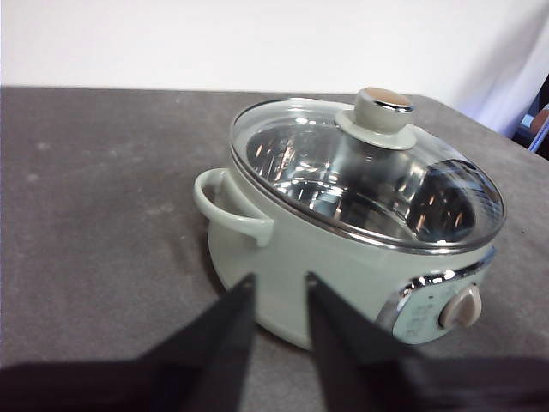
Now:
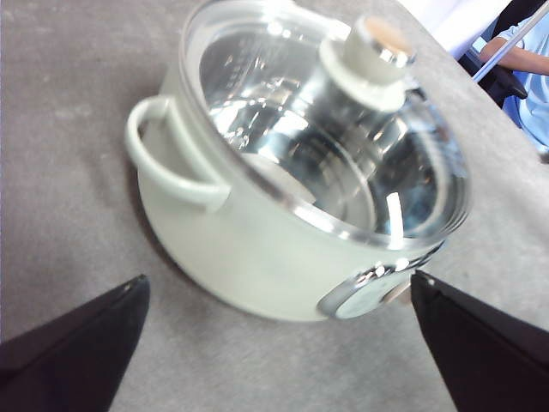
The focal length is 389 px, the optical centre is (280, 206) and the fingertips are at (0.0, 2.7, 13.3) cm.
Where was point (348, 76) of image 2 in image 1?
[363, 132]
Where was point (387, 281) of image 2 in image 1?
[433, 294]
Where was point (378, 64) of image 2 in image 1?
[383, 114]
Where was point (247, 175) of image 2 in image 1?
[288, 208]
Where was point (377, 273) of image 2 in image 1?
[419, 284]
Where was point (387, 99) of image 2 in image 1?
[401, 142]
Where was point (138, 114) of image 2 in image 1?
[201, 178]
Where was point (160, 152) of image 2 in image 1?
[221, 206]
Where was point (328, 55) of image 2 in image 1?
[344, 121]
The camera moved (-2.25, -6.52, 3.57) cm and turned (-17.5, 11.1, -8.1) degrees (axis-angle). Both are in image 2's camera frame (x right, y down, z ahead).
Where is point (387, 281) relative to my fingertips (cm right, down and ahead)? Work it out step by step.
Match in image 1: (433, 294)
Lens distortion: small
Without the rotation = (433, 294) rotated by (17.5, -11.1, 8.1) degrees = (344, 186)
Parallax in y = 186 - 281 = -95 px
Pixels from centre = 186 - 206 = -20 px
Depth = (focal length · move down - pixels from centre · move ahead) / parallax = (389 · (-6.52) - (-20) · 3.57) / (-95) = (-2536.28 - (-71.4)) / (-95) = -2464.88 / (-95) = 25.9 cm
Right of the camera = (x - centre x) · depth / focal length = (387 - 280) · 25.9 / 389 = 7.1 cm
Down from the camera = (y - centre y) · depth / focal length = (281 - 206) · 25.9 / 389 = 5.0 cm
Offset = (right, down, depth) - fingertips = (7.1, 5.0, 25.9) - (0.0, 2.7, 13.3) = (7.1, 2.3, 12.6) cm
Between the fingers? no
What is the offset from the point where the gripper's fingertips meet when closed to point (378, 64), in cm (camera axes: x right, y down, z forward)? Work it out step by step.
Match in image 1: (383, 114)
Lens distortion: small
Without the rotation = (383, 114) rotated by (17.5, -11.1, 8.1) degrees = (334, -7)
Parallax in y = -7 - 64 = -71 px
Pixels from centre = -7 - 206 = -213 px
Depth = (focal length · move down - pixels from centre · move ahead) / parallax = (389 · (-6.52) - (-213) · 3.57) / (-71) = (-2536.28 - (-760.41)) / (-71) = -1775.87 / (-71) = 25.0 cm
Right of the camera = (x - centre x) · depth / focal length = (378 - 280) · 25.0 / 389 = 6.3 cm
Down from the camera = (y - centre y) · depth / focal length = (64 - 206) · 25.0 / 389 = -9.1 cm
Offset = (right, down, depth) - fingertips = (6.3, -9.1, 25.0) - (0.0, 2.7, 13.3) = (6.3, -11.8, 11.7) cm
Between the fingers? no
